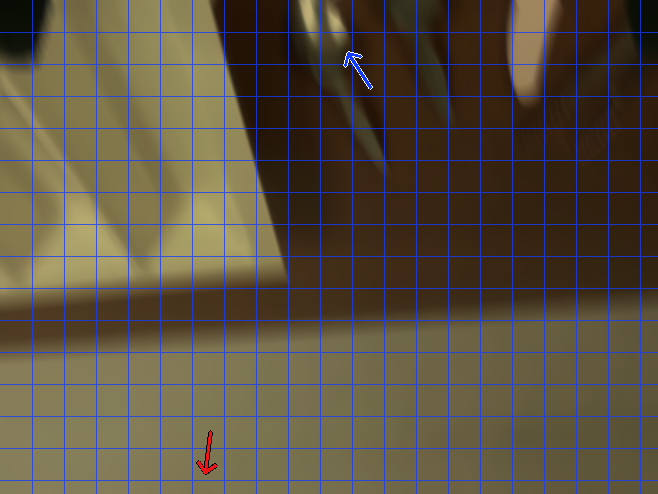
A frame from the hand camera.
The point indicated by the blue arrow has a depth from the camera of 30 centimetres.
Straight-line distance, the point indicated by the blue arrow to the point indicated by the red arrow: 41 centimetres.
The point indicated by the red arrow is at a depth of 56 centimetres.
